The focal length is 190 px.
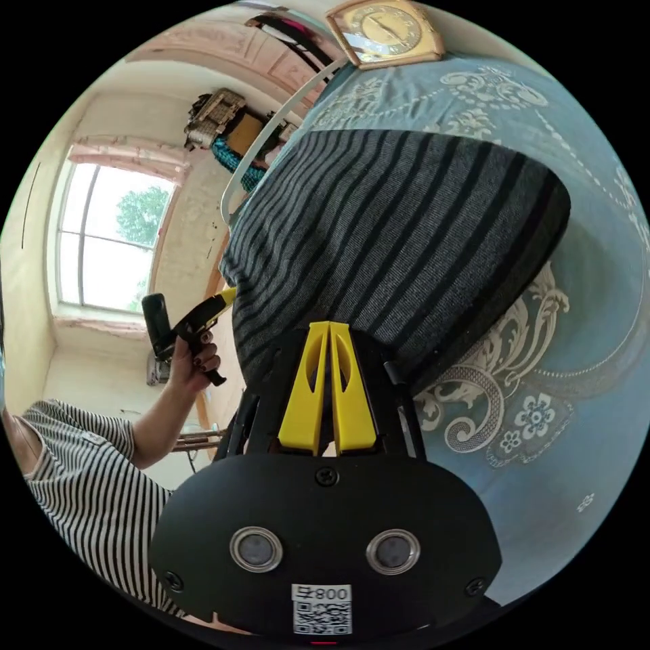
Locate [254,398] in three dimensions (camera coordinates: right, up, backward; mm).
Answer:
(-29, -28, -74)

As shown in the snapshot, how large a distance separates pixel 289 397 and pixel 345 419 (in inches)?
0.97

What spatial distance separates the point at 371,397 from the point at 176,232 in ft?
9.996

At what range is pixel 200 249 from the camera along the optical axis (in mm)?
2275

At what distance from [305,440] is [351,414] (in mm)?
20

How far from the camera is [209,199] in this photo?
6.169 feet

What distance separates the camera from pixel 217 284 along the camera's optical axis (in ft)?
8.745

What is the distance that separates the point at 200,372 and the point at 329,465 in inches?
11.48

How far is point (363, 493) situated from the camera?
4.0 centimetres

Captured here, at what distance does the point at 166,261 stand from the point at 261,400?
3.163 m

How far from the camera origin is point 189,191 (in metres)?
1.656

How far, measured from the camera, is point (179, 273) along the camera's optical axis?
2295 mm

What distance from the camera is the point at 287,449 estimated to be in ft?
0.194

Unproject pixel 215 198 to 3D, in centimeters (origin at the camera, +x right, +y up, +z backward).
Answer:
(-141.9, 176.2, -191.1)

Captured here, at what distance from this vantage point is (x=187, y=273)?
93.40 inches

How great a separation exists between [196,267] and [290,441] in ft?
10.423

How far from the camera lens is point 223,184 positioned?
183.7 centimetres

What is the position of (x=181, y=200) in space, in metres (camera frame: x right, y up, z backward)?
(-1.807, 1.674, -1.666)

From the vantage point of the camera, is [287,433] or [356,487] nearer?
[356,487]
